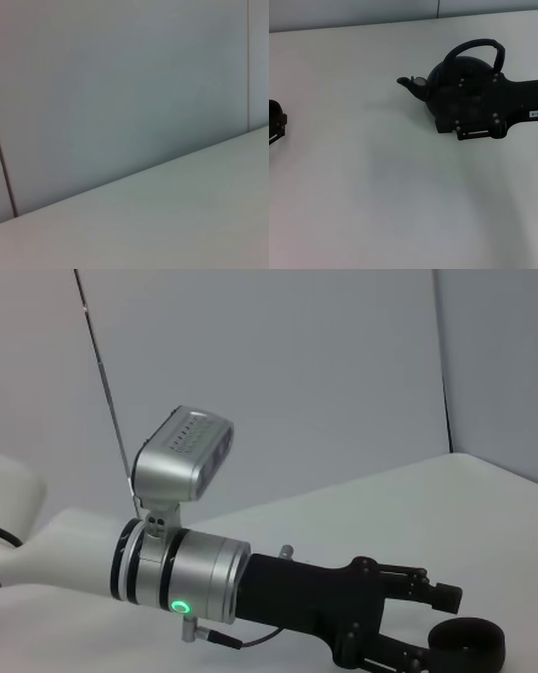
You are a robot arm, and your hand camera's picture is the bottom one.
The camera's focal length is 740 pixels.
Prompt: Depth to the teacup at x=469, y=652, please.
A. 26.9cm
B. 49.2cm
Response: B

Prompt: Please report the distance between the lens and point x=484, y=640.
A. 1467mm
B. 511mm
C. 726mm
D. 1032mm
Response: B

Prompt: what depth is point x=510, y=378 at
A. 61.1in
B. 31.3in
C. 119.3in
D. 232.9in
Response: B

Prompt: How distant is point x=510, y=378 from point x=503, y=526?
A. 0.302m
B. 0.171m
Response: B

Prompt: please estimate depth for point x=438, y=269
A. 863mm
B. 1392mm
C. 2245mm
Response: A

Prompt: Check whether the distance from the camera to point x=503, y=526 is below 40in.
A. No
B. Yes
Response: B

